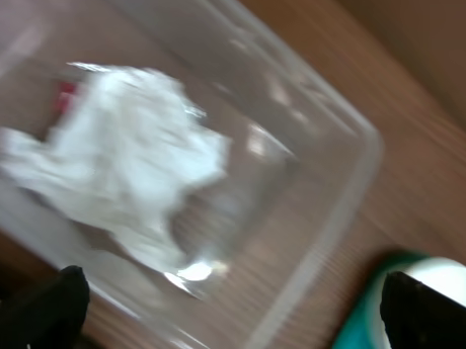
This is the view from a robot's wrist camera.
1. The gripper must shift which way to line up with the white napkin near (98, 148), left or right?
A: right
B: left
B
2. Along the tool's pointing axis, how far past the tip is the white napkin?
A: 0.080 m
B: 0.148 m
B
